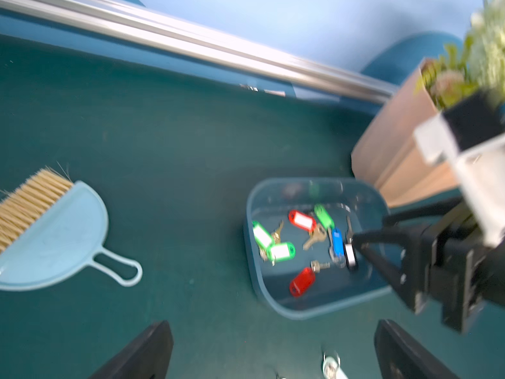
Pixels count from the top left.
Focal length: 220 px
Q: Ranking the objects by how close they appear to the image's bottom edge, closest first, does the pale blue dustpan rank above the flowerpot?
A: yes
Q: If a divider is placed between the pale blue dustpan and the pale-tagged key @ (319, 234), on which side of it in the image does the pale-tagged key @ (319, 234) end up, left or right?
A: right
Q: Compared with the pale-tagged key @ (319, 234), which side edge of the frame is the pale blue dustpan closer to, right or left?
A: left
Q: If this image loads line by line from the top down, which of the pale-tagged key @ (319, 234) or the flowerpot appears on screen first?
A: the flowerpot
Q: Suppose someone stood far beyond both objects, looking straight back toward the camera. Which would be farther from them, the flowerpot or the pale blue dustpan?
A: the pale blue dustpan
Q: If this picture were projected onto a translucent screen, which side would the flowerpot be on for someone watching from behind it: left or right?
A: left
